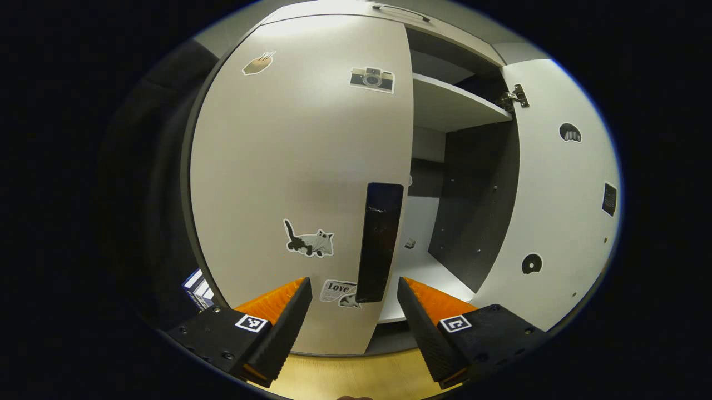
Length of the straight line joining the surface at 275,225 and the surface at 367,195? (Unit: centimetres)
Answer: About 9.9 centimetres apart.
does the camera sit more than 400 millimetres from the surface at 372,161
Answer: nope
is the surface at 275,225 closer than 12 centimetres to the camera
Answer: nope
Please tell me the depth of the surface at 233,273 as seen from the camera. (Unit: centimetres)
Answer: The camera is 17.0 centimetres from the surface at 233,273.
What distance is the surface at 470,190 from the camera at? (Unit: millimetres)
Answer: Approximately 357 millimetres.
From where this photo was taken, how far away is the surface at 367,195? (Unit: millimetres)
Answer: 135 millimetres.
